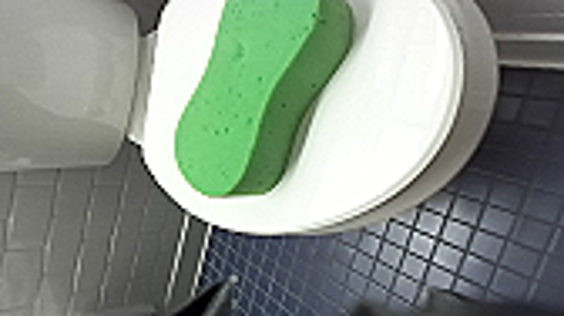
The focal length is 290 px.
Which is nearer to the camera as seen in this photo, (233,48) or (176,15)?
(233,48)

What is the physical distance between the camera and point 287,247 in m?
0.842

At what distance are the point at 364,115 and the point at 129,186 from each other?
71.8 cm

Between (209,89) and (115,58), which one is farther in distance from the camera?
(115,58)

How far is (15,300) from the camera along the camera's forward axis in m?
0.671

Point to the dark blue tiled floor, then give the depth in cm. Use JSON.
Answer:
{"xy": [475, 247], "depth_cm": 56.3}

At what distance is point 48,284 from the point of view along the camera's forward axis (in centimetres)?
71.1

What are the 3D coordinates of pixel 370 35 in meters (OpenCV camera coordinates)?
(0.086, -0.111, 0.258)

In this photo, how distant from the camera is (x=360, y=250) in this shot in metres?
0.705

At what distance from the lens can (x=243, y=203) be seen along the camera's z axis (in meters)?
0.335

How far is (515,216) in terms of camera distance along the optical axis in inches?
20.79

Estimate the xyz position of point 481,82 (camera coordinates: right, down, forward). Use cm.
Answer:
(16.9, -6.3, 23.6)

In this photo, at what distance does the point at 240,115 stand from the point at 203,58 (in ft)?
0.610

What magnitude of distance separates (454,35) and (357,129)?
0.100 metres

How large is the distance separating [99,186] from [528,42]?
3.066 ft

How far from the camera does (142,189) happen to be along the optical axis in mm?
821

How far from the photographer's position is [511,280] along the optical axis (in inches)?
20.68

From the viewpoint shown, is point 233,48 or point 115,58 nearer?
point 233,48
